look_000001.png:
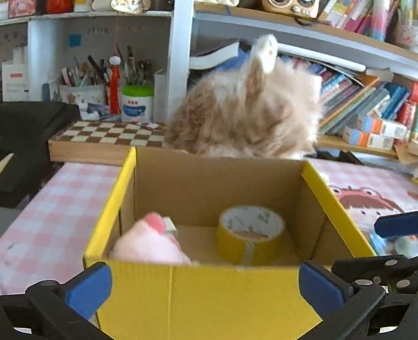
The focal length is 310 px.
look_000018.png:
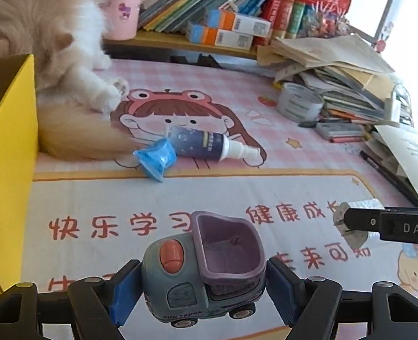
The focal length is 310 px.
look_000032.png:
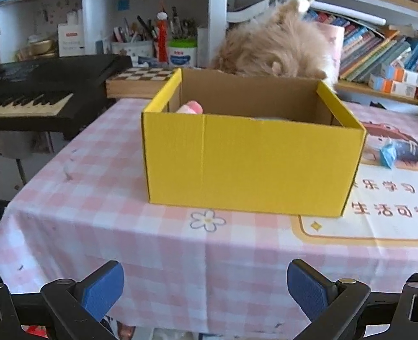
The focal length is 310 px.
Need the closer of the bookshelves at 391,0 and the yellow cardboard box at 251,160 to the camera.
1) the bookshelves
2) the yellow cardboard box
2)
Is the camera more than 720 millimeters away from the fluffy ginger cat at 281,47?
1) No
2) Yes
1)
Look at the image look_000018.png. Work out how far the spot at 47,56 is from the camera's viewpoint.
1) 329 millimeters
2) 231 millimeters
1)
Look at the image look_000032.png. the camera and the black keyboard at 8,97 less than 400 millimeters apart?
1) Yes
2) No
2)
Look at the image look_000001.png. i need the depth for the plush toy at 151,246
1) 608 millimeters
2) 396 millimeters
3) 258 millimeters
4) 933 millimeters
3)
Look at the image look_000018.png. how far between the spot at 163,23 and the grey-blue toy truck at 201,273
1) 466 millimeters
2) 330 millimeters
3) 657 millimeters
3)
